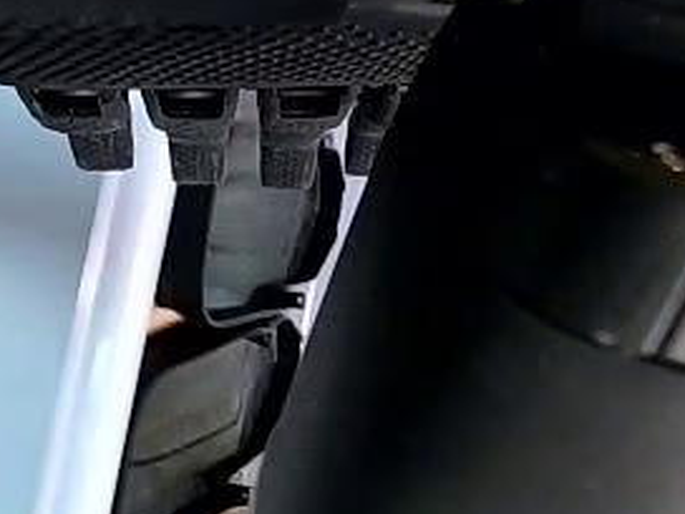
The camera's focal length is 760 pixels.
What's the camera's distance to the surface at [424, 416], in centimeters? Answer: Around 6.3 cm.
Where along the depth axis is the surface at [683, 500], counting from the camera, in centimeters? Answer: The surface at [683, 500] sits about 6.5 cm away.
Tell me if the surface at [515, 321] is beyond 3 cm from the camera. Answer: yes
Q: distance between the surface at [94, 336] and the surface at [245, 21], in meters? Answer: It comes to 0.307 m.
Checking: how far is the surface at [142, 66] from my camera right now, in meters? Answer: I'd say 0.088 m.
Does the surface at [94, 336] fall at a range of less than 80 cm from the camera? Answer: yes
